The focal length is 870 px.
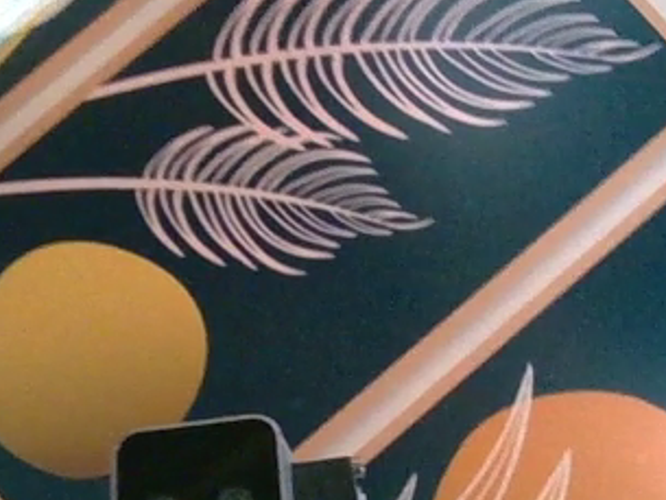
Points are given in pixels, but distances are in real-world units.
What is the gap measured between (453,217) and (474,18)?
0.514 ft

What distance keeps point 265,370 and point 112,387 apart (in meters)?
0.12

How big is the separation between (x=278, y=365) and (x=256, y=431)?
0.44 metres

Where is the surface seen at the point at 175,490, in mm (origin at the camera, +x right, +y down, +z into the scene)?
(-37, 57, 199)

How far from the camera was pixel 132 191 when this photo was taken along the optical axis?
0.66m

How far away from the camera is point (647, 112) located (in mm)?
687

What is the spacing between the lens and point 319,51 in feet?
2.25

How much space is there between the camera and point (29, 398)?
62.6 cm

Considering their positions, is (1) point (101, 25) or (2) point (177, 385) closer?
(2) point (177, 385)

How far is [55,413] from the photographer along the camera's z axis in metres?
0.62

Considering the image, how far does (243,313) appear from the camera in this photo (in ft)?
2.12

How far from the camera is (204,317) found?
2.111 ft

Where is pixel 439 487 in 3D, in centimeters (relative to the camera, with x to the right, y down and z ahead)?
(7.9, 17.5, 62.6)

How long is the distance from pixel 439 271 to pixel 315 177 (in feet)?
0.39

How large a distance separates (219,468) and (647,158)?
1.838 feet

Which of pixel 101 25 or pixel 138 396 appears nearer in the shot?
pixel 138 396

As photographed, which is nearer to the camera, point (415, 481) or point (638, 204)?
point (415, 481)

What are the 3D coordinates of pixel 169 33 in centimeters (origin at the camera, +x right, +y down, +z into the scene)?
(-12.7, -16.5, 68.5)

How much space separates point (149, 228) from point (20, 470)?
0.20m

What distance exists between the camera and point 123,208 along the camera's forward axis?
25.87 inches

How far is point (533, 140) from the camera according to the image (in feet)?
2.23
